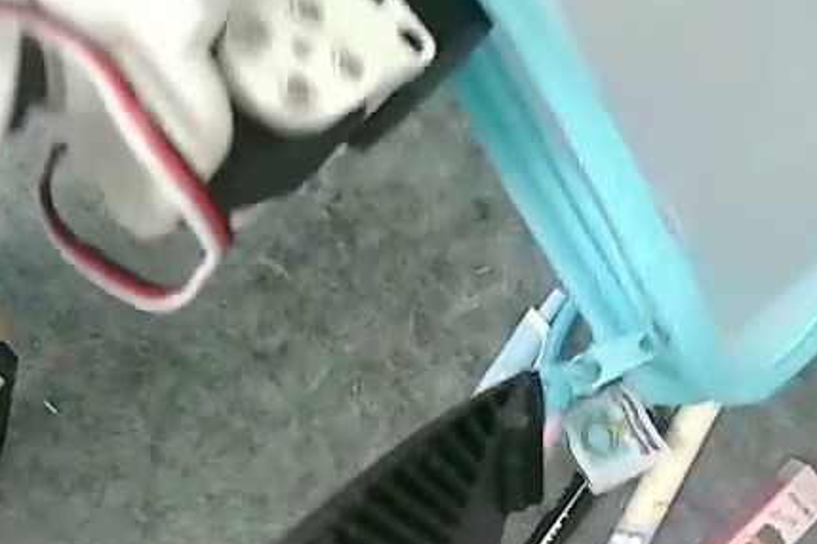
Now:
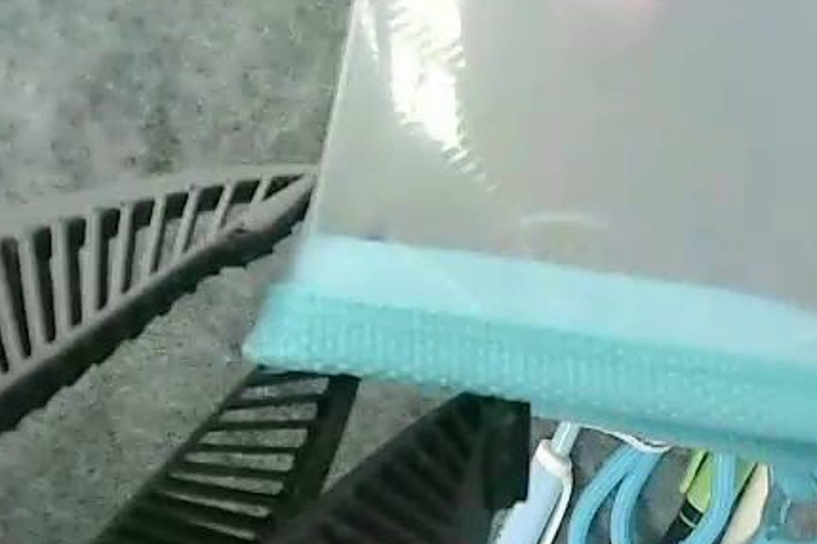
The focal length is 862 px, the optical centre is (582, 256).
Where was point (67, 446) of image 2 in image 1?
[126, 230]
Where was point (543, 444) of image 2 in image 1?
[533, 308]
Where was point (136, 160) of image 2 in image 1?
hidden
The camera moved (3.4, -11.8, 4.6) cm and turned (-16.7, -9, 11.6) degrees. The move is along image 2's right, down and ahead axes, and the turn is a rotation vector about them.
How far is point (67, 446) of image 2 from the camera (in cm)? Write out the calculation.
Same point in image 1: (126, 230)
Lens distortion: small
With the camera's turn undone = (126, 230) rotated by (16.7, 9, -11.6) degrees = (253, 60)
Parallax in y = 60 - 446 = -386 px
Pixels from centre = 60 - 256 = -196 px
Depth = (focal length · move down - pixels from centre · move ahead) / parallax = (862 · (-11.8) - (-196) · 4.6) / (-386) = (-10171.6 - (-901.6)) / (-386) = -9270 / (-386) = 24.0 cm
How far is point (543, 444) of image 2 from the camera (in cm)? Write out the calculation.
Same point in image 1: (533, 308)
Lens distortion: small
With the camera's turn undone = (533, 308) rotated by (16.7, 9, -11.6) degrees = (655, 49)
Parallax in y = 49 - 444 = -395 px
Pixels from centre = 49 - 256 = -207 px
Depth = (focal length · move down - pixels from centre · move ahead) / parallax = (862 · (-11.8) - (-207) · 4.6) / (-395) = (-10171.6 - (-952.2)) / (-395) = -9219.4 / (-395) = 23.3 cm
